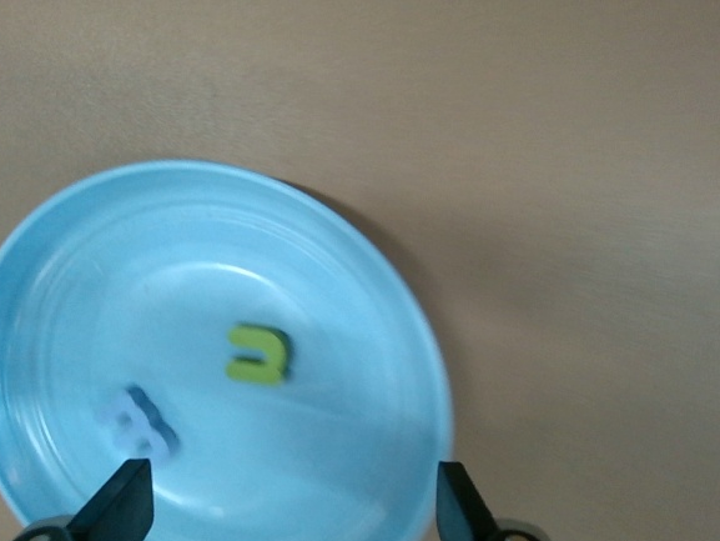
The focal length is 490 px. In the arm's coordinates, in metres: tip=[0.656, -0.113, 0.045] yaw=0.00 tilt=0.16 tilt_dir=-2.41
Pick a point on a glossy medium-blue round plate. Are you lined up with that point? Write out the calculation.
Glossy medium-blue round plate: at (186, 315)
Spot straight below the gripper: (312, 433)
Gap right in the picture ≈ -0.051 m
Gap up in the picture ≈ 0.050 m
Picture right, in the arm's axes = (cos(yaw), sin(yaw)) = (cos(0.00), sin(0.00)) = (1.000, 0.000)
Picture up, in the arm's axes = (-sin(yaw), cos(yaw)) = (0.000, 1.000)
Move = gap right · picture right + gap up · picture up = -0.051 · (1.000, 0.000) + 0.050 · (0.000, 1.000) = (-0.051, 0.050) m
Goal = tip + move = (0.656, -0.113) + (-0.051, 0.050) = (0.605, -0.063) m
Length of the move = √((-0.051)² + 0.050²) = 0.071 m
Lined up (within 0.02 m)? 0.071 ≥ 0.02, so no
